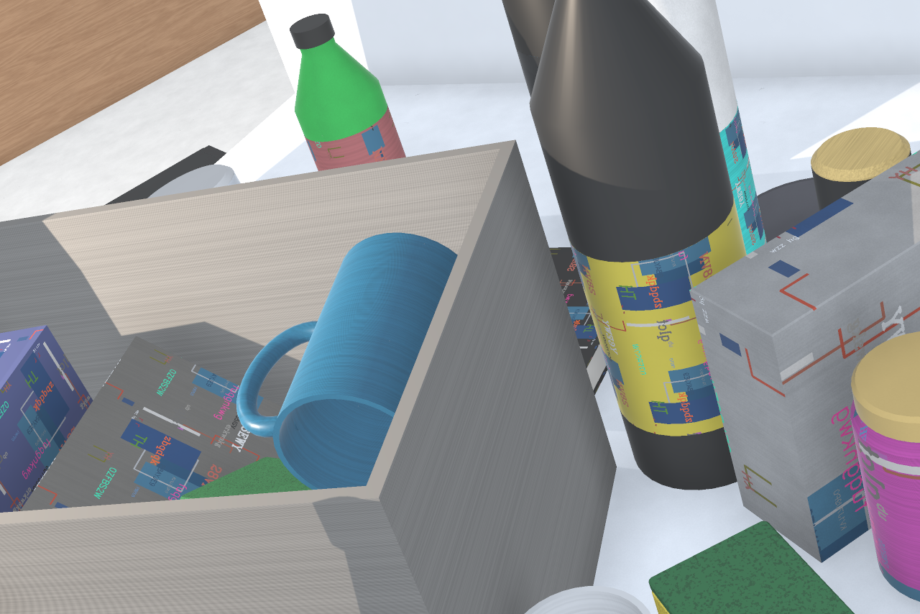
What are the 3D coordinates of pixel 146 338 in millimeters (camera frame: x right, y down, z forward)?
(-185, 18, 840)

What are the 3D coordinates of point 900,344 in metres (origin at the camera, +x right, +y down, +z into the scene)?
(0.203, 0.017, 0.654)

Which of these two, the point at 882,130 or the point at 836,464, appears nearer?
the point at 836,464

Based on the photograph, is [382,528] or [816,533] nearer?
[382,528]

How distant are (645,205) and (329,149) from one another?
0.401 meters

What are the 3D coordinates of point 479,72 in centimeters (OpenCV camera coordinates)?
(1.8, -21.9, 132.4)

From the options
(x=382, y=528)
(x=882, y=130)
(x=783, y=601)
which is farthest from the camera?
(x=882, y=130)

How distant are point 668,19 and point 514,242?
0.157 metres

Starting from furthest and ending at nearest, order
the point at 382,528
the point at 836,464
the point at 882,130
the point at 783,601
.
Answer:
the point at 882,130 > the point at 836,464 > the point at 783,601 > the point at 382,528

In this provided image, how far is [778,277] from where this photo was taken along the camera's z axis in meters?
0.678

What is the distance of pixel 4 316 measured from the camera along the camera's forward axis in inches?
33.67

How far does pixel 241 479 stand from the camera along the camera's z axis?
0.720 meters

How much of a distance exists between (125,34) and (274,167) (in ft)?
8.284

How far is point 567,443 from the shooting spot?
2.421 feet

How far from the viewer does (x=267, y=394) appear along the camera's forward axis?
2.772 feet

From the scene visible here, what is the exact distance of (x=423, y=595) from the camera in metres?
0.538

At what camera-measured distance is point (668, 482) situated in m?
0.797

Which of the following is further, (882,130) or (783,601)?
(882,130)

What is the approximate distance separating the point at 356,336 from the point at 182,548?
139mm

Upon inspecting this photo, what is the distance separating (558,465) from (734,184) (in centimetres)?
20.8

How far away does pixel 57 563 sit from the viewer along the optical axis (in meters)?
0.573

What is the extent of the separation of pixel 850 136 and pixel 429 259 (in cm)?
26.3

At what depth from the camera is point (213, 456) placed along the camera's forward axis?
0.763 meters
